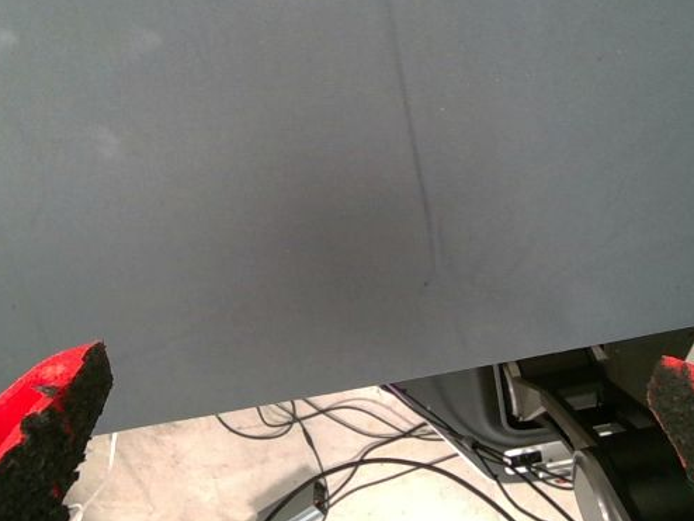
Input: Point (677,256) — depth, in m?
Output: 0.345 m
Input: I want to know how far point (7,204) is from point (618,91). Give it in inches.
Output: 14.2 in
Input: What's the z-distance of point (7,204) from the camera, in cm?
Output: 31.9 cm
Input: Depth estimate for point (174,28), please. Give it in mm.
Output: 287 mm
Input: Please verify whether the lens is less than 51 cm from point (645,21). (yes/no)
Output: yes
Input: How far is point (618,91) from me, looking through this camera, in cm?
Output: 30.7 cm
